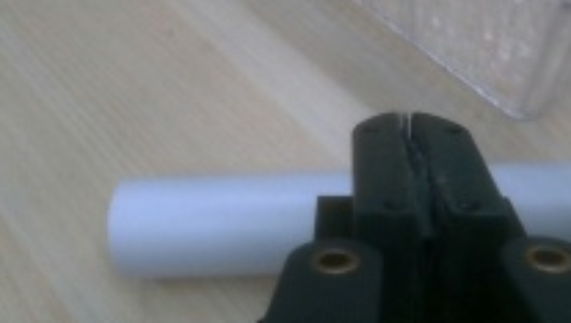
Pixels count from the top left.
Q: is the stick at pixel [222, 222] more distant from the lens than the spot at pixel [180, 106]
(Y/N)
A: N
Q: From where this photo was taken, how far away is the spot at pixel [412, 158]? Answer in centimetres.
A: ~9.4 cm
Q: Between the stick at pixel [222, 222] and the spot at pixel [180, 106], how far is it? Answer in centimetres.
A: ~5.6 cm
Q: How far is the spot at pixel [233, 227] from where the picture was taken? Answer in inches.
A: ~5.8 in
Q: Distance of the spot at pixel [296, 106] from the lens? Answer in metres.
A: ~0.185 m
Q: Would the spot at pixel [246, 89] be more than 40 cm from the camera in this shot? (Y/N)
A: N
